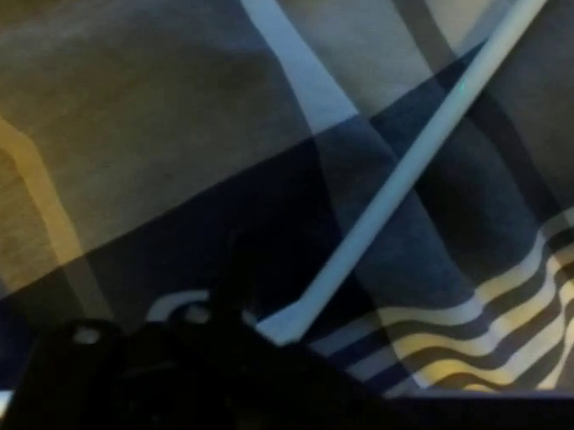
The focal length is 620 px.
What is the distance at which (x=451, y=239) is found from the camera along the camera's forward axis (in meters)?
0.181

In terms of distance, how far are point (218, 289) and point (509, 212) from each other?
0.096m

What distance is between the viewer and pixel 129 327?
0.582 feet

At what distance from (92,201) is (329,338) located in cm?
7.8

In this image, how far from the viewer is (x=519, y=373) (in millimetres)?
184

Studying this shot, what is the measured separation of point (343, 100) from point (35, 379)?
10.5 cm

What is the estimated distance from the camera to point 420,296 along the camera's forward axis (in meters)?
0.180

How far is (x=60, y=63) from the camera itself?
0.164 m

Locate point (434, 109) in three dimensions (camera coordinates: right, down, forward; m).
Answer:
(0.044, -0.031, 0.181)

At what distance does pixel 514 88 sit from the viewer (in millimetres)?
177

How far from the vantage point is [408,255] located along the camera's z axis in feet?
0.583

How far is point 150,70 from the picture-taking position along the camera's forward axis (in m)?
0.164

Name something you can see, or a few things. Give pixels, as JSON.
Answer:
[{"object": "thin white triangular hanger", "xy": [424, 152]}]

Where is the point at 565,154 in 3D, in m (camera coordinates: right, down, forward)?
(0.082, -0.018, 0.179)

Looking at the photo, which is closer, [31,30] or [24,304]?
[31,30]

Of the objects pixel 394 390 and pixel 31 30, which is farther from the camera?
pixel 394 390
